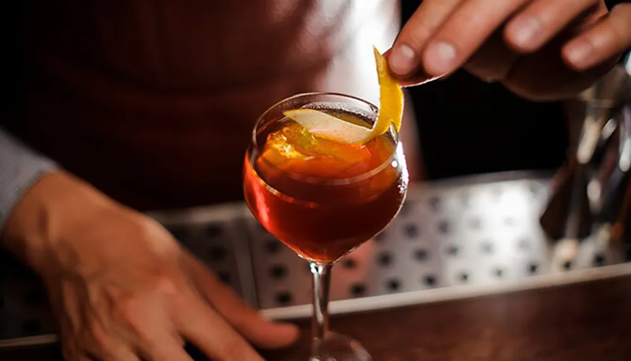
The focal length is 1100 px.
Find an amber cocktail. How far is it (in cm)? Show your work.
Location: (322, 182)
Edges: (245, 163), (402, 201)
Size in pixels = sqrt((402 - 245)^2 + (201 - 163)^2) = 162 px
Actual size ≈ 8.5 cm
Depth = focal length * actual size / size in pixels = 1100 * 8.5 / 162 = 57.7 cm
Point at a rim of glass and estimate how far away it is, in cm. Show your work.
Location: (324, 179)
Edges: (254, 125), (394, 157)
Size in pixels = sqrt((394 - 254)^2 + (157 - 125)^2) = 144 px
Actual size ≈ 7.5 cm
Depth = focal length * actual size / size in pixels = 1100 * 7.5 / 144 = 57.3 cm
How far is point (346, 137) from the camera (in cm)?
60.1
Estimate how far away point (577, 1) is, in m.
0.612
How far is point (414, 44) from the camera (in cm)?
59.6
